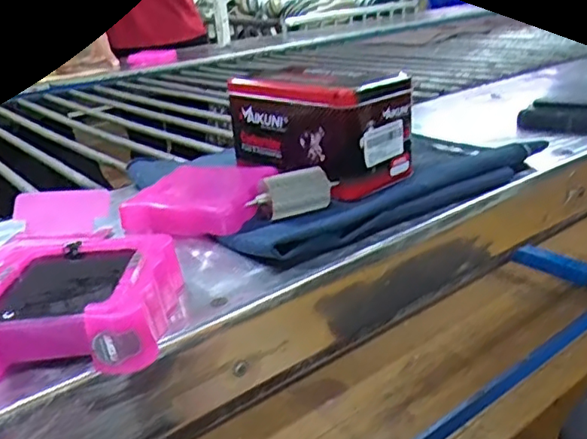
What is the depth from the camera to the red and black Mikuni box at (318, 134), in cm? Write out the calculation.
Opposite edges: (233, 136), (410, 136)
Actual size parallel to the image plane ≈ 16.5 cm
Size in the image = 410 - 233 = 177 px
Focal length ≈ 600 px
Distance = focal length × actual size / size in the image = 600 × 16.5 / 177 = 55.9 cm
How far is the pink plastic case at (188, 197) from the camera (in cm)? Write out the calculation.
Opposite edges: (119, 207), (257, 207)
Actual size parallel to the image plane ≈ 11.8 cm
Size in the image = 257 - 119 = 138 px
Distance = focal length × actual size / size in the image = 600 × 11.8 / 138 = 51.3 cm
